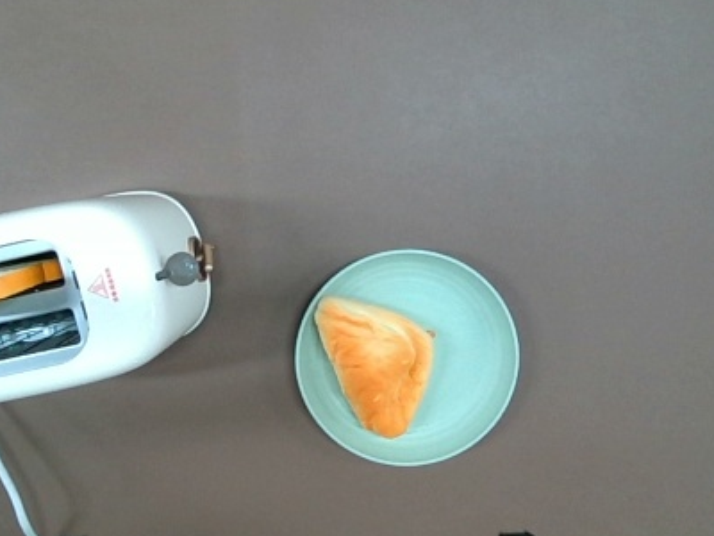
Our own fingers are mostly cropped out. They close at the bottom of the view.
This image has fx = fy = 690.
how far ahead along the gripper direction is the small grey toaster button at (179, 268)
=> 34.1 cm
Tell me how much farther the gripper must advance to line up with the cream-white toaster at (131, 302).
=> 32.2 cm
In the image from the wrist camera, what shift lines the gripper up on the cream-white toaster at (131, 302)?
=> left by 14.0 cm, up by 0.5 cm
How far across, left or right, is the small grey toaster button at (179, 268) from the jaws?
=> left by 11.0 cm
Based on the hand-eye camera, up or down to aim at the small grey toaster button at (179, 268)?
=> up
